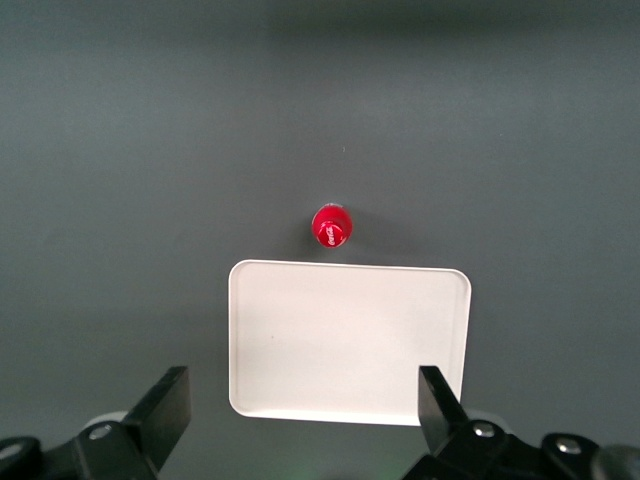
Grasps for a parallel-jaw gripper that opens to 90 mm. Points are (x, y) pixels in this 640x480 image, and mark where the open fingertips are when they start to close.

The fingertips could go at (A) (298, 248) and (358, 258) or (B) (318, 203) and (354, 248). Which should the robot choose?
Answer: B

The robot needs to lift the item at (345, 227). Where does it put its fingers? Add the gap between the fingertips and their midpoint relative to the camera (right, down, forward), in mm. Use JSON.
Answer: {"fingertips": [[307, 226], [355, 225]], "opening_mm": 63, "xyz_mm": [9, -19, 506]}

